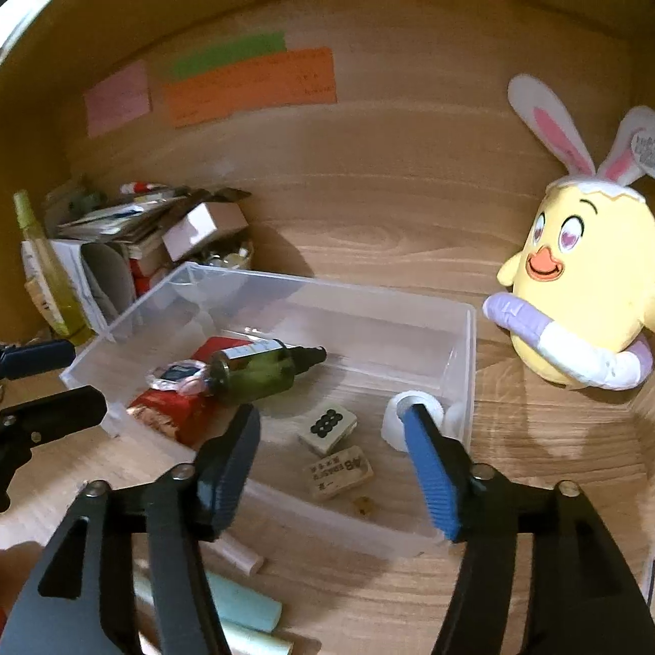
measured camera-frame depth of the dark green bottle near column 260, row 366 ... 21.0 cm
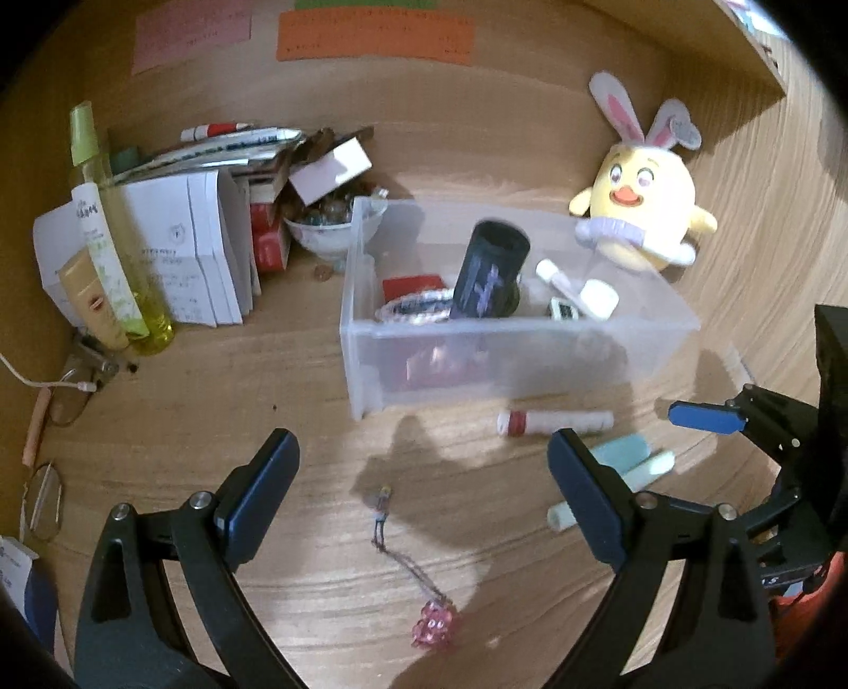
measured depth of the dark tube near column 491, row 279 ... 13.5 cm
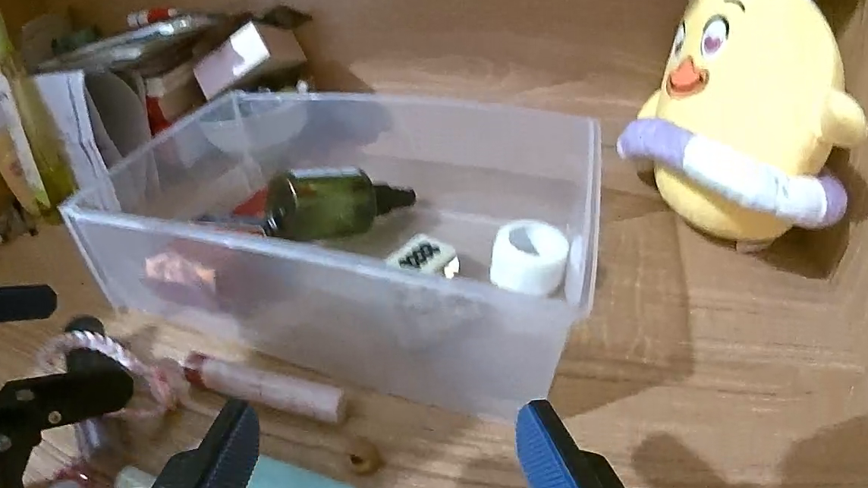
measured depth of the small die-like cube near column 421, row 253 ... 24.0 cm
